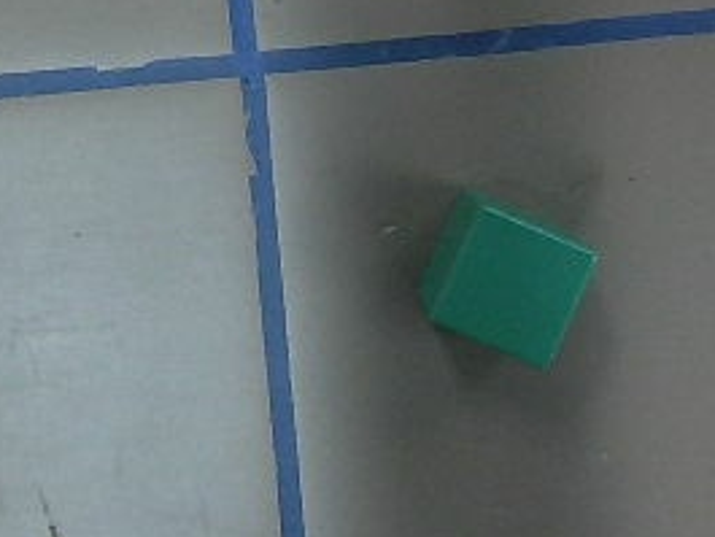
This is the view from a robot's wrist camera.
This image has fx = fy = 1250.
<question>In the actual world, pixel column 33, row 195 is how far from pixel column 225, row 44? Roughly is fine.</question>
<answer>Looks like 102 mm.</answer>
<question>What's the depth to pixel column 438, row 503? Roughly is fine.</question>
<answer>550 mm from the camera.</answer>
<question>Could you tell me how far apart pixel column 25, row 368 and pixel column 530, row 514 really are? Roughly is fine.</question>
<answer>Somewhere around 223 mm.</answer>
